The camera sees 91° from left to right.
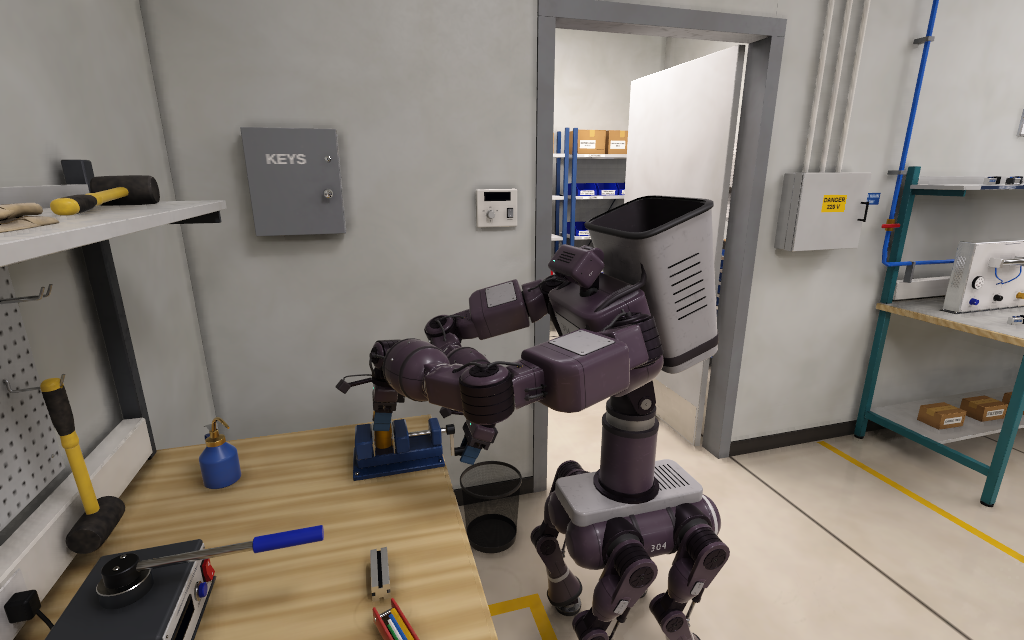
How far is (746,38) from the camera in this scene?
2.216m

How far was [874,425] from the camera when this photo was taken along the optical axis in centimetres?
304.7

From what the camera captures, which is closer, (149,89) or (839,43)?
(149,89)

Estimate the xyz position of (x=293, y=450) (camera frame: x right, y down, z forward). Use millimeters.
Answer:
(-568, 339, 1303)

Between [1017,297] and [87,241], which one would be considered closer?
[87,241]

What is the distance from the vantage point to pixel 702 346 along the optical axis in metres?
1.312

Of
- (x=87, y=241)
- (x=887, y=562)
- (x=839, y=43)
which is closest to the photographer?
(x=87, y=241)

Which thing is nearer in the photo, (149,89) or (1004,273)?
(149,89)

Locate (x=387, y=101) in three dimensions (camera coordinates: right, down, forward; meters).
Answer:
(-0.455, -0.799, 1.833)

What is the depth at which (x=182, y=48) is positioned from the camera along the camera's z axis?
5.328 ft

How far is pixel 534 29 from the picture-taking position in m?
1.908

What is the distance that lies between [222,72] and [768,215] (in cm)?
235.8

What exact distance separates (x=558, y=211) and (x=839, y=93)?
2.868 metres

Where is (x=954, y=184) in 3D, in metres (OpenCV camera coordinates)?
(2.273, -0.696, 2.576)

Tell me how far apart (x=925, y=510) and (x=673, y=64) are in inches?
164.85

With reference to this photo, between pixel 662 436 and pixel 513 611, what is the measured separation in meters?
1.533

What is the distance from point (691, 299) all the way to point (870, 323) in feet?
7.304

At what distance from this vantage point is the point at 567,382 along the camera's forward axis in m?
0.923

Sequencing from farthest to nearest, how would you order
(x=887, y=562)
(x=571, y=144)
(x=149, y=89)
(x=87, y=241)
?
(x=571, y=144), (x=887, y=562), (x=149, y=89), (x=87, y=241)

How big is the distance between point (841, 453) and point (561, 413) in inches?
62.99

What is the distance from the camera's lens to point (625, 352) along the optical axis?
97.8cm

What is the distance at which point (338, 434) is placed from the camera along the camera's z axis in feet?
4.537

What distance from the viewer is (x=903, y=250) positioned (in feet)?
8.999
